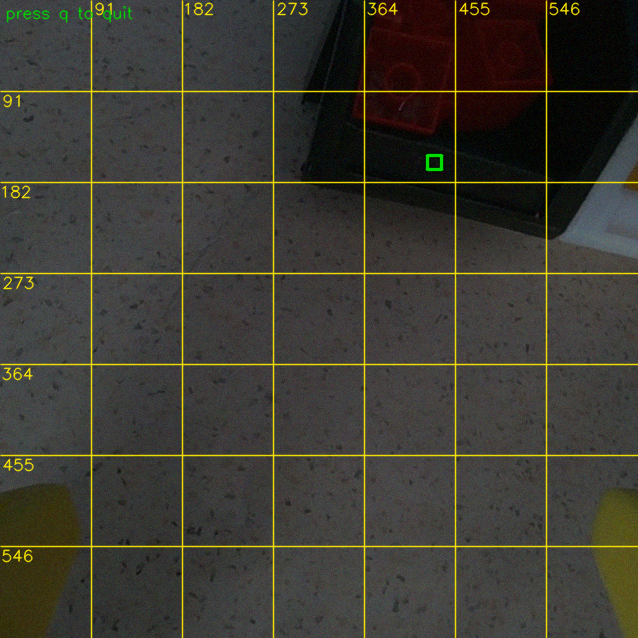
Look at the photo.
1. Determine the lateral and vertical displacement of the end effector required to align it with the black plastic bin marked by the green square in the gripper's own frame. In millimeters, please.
right: 39; up: 35
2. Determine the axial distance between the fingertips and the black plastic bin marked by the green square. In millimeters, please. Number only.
148
